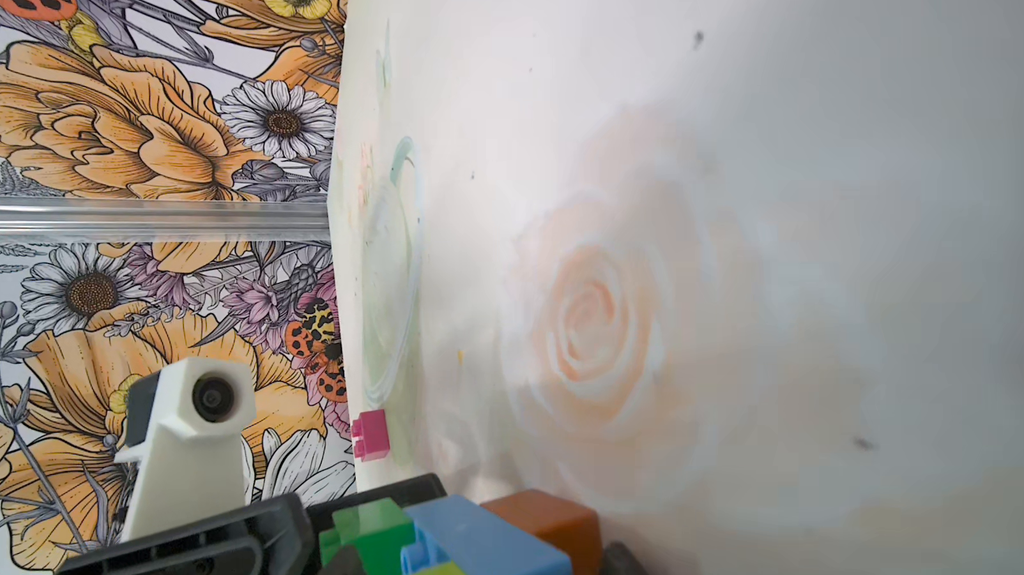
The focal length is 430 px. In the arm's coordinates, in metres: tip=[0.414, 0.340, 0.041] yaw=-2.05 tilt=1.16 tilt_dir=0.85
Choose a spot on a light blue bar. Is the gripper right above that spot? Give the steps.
Light blue bar: at (489, 552)
Spot straight below the gripper: (488, 558)
Gap right in the image ~ 0.002 m
Gap up in the image ~ 0.005 m
Image right, in the arm's axes = (cos(yaw), sin(yaw)) = (cos(-2.05), sin(-2.05)) = (-0.461, -0.887)
Image up, in the arm's axes = (-sin(yaw), cos(yaw)) = (0.887, -0.461)
Move = gap right * image right + gap up * image up = 0.002 * (-0.461, -0.887) + 0.005 * (0.887, -0.461) = (0.004, -0.004) m
Goal = tip + move = (0.414, 0.340) + (0.004, -0.004) = (0.418, 0.336) m
Length of the move = sqrt(0.004**2 + (-0.004)**2) = 0.006 m
Lined up (within 0.02 m)? 0.006 < 0.02, so yes
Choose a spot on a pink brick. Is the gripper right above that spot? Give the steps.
Pink brick: at (370, 436)
Spot straight below the gripper: (488, 558)
Gap right in the image ~ -0.242 m
Gap up in the image ~ -0.094 m (measured in the arm's xy plane; from this camera angle, the point appears above the landing spot)
Image right, in the arm's axes = (cos(yaw), sin(yaw)) = (cos(-2.05), sin(-2.05)) = (-0.461, -0.887)
Image up, in the arm's axes = (-sin(yaw), cos(yaw)) = (0.887, -0.461)
Move = gap right * image right + gap up * image up = -0.242 * (-0.461, -0.887) + (-0.094) * (0.887, -0.461) = (0.028, 0.258) m
Goal = tip + move = (0.414, 0.340) + (0.028, 0.258) = (0.442, 0.598) m
Length of the move = sqrt(0.028**2 + 0.258**2) = 0.260 m
Lined up (within 0.02 m)? 0.260 >= 0.02, so no
